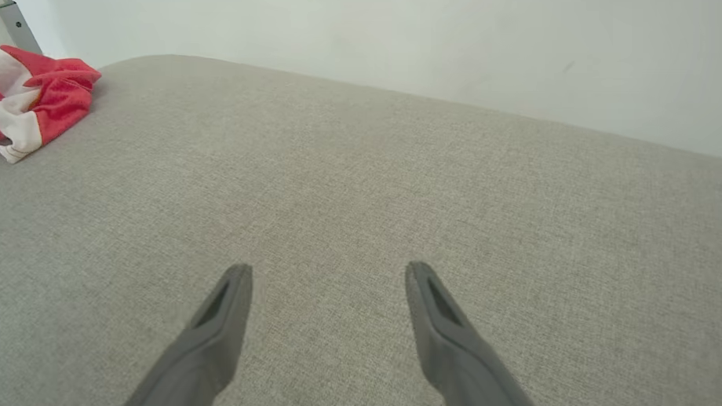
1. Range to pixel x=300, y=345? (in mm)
~165 millimeters.
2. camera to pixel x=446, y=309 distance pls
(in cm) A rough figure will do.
~9 centimeters.
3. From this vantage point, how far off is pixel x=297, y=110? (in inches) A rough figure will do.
~14 inches.
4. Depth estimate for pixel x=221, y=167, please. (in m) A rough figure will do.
~0.28 meters.
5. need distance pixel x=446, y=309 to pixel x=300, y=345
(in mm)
~94 millimeters.
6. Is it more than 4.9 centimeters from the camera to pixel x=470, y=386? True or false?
True.
